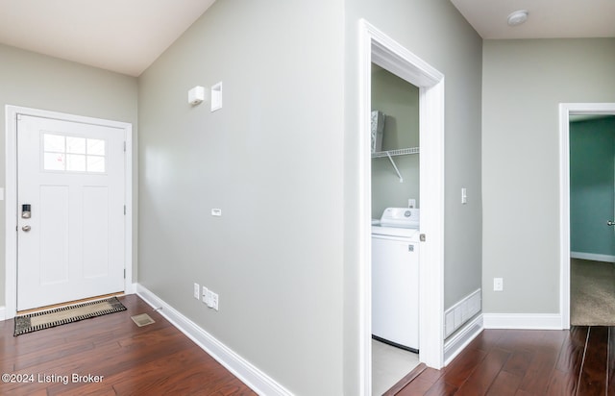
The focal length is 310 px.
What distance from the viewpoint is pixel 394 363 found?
2150 millimetres

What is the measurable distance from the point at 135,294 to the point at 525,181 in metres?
4.22

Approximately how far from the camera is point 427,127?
2.18m

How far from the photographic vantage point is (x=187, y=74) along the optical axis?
272 cm

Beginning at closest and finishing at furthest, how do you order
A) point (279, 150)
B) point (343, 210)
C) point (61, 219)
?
point (343, 210) < point (279, 150) < point (61, 219)

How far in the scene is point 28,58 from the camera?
10.0 ft

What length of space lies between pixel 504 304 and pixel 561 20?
2358 mm

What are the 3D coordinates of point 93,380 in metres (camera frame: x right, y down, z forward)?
(-1.36, 1.15, 1.99)

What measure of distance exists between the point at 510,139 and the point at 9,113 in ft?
15.1

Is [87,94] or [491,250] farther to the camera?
[87,94]

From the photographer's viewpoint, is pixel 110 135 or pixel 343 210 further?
pixel 110 135

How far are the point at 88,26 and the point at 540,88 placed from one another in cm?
391

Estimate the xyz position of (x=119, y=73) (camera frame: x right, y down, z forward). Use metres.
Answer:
(-2.16, -1.43, 3.61)

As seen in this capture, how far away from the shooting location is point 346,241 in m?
1.46

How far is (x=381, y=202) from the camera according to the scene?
10.7 feet

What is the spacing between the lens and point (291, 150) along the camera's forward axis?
1.70m

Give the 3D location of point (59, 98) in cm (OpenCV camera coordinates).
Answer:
(-256, -102, 323)

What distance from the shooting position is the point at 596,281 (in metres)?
4.13

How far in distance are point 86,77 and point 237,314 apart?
123 inches

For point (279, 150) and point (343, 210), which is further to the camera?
point (279, 150)

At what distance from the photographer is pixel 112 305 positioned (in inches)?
130

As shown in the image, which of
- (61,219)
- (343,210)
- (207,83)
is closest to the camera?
(343,210)

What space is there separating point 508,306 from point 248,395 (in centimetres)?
232
